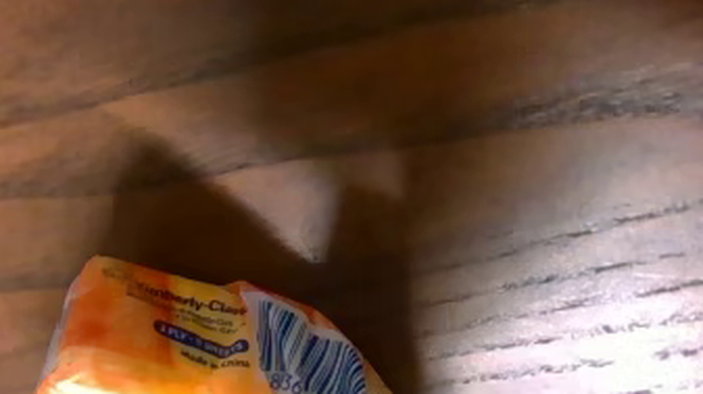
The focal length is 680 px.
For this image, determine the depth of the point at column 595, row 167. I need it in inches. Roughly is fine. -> 3
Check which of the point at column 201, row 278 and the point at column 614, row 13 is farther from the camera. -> point at column 201, row 278
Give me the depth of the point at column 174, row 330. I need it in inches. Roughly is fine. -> 4
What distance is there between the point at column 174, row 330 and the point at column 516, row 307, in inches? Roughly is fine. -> 2
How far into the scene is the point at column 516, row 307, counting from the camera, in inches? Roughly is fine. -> 4
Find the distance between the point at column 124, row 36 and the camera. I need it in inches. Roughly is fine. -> 4
